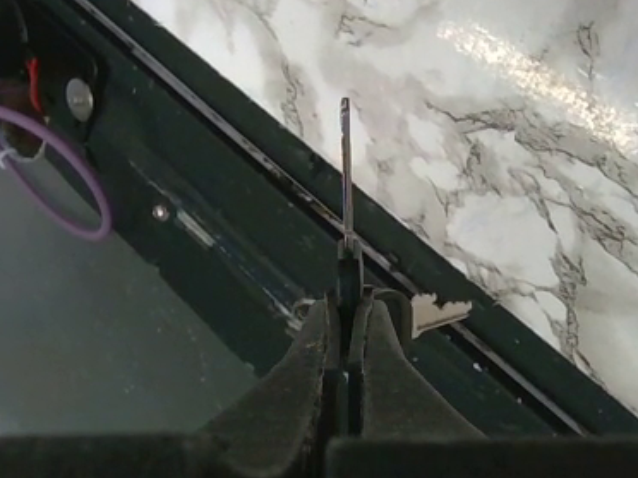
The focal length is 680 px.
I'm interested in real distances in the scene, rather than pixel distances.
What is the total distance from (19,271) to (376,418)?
1.988ft

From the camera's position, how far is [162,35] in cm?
42.2

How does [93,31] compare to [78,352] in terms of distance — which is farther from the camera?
[78,352]

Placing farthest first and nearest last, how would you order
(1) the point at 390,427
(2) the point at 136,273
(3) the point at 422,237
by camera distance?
1. (2) the point at 136,273
2. (3) the point at 422,237
3. (1) the point at 390,427

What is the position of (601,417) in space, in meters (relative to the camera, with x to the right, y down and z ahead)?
(0.129, 0.082, 0.299)

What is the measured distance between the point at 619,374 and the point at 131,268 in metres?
0.349

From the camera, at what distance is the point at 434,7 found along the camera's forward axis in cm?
29.6

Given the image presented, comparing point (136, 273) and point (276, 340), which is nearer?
point (276, 340)

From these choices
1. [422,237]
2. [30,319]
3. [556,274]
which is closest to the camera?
[556,274]

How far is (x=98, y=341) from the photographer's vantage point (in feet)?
1.860

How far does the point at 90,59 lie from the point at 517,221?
31.5 cm

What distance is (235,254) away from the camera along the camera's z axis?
1.401ft

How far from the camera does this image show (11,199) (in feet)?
1.956

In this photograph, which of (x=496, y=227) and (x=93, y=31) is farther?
(x=93, y=31)

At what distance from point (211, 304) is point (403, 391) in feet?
1.229

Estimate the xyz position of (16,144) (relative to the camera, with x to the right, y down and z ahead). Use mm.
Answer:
(-244, -77, 565)

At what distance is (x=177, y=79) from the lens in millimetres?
426

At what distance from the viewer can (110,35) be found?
0.454 m

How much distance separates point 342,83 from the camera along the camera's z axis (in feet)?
1.115

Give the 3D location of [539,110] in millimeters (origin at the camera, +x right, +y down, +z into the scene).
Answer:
(93, -55, 277)

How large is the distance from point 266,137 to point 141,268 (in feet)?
0.542

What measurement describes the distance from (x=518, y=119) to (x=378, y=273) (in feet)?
0.394

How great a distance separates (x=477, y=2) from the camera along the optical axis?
282mm
